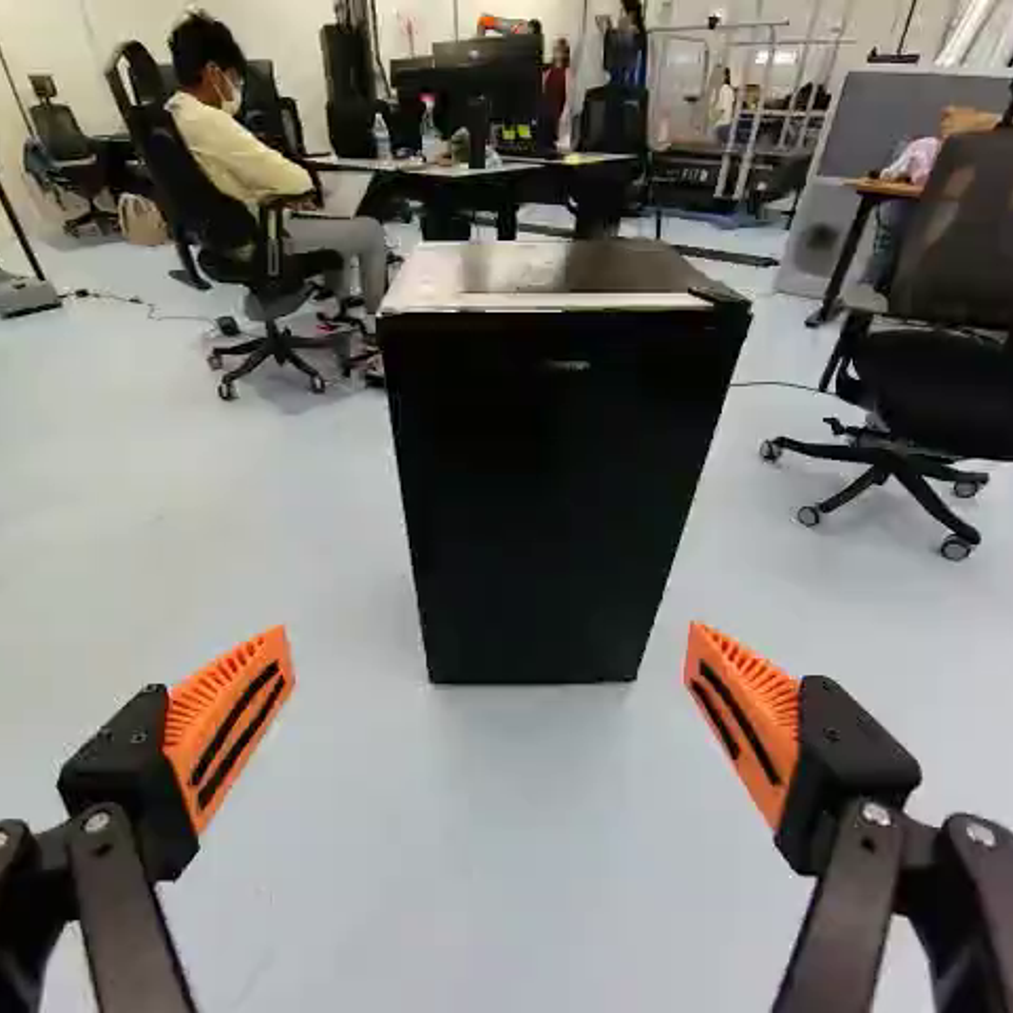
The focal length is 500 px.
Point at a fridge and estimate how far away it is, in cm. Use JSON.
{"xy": [560, 475], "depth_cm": 76.7}
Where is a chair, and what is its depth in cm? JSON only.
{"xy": [976, 254], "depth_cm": 129.7}
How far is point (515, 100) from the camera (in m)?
2.164
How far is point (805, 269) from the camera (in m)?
3.252
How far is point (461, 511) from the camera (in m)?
0.813
